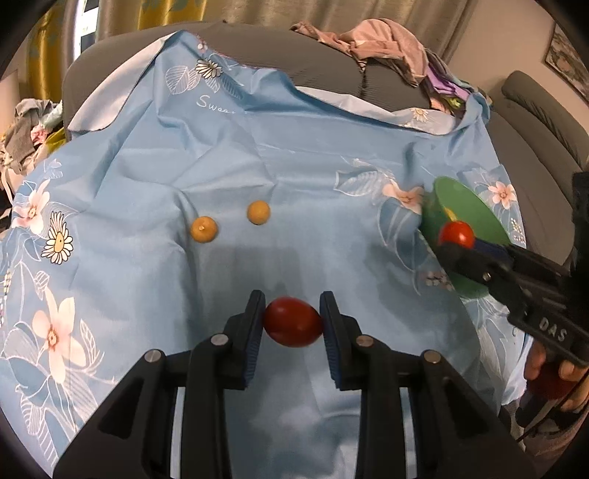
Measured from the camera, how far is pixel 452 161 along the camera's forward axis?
575 millimetres

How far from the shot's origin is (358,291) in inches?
8.92

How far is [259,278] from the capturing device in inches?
8.29

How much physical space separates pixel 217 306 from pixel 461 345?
0.260 m

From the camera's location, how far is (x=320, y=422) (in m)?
0.139

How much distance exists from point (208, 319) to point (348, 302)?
133 millimetres

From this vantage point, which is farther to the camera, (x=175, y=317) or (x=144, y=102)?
(x=144, y=102)

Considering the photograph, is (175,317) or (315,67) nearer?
(175,317)

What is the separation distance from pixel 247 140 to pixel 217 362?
0.317 meters

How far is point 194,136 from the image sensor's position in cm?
29.2

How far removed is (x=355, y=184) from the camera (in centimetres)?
29.6

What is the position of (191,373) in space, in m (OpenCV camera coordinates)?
(-0.033, 0.042, 0.057)

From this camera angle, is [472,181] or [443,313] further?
[472,181]

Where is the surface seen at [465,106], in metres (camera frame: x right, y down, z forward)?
(0.545, -0.429, 0.467)

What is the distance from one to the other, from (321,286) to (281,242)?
0.209 feet

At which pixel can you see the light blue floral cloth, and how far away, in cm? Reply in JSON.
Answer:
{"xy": [258, 166], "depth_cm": 26.3}

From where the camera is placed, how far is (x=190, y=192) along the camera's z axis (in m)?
0.215

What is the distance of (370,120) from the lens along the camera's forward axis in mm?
514
